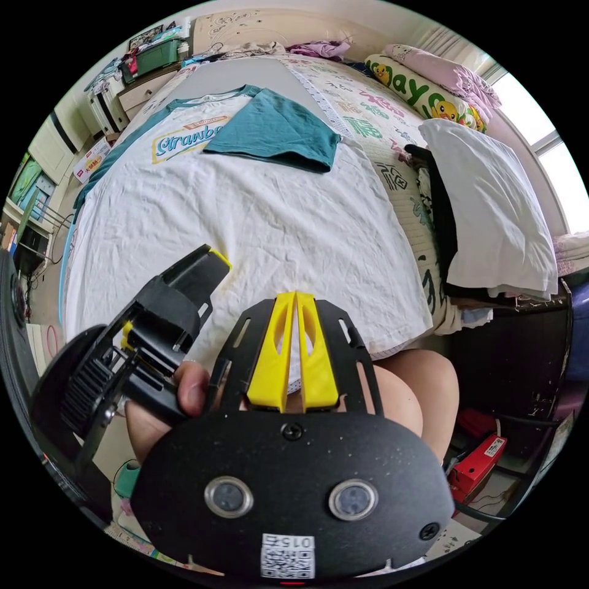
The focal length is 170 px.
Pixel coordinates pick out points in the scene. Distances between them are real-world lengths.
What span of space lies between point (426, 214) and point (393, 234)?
0.179 meters

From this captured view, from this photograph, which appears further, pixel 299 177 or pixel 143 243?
pixel 299 177

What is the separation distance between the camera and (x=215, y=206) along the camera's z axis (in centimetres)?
21.9

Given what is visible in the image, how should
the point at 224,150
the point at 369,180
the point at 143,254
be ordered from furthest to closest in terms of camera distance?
the point at 369,180
the point at 224,150
the point at 143,254

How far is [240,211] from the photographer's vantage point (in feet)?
0.735

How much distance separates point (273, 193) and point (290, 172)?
6.0 centimetres

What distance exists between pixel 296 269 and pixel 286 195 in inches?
4.84

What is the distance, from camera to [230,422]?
4.6 cm

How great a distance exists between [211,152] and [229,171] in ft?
0.250

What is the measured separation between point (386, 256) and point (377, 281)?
1.95 inches

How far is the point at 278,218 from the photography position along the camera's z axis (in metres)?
0.231

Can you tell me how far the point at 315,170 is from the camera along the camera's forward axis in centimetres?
25.7

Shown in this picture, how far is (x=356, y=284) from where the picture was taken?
0.781 feet

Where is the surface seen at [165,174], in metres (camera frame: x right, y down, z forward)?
(-0.229, -0.223, 0.212)

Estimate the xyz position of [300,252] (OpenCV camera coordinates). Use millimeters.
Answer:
(11, -63, 230)

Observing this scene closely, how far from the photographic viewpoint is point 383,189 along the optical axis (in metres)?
0.287

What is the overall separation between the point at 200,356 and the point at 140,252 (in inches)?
7.00

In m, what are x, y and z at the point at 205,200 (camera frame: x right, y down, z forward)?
(-0.132, -0.147, 0.218)

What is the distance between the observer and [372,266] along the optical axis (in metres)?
0.249

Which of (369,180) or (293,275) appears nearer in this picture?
(293,275)

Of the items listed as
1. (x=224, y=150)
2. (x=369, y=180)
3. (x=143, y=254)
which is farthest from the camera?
(x=369, y=180)

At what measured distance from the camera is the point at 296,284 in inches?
8.76
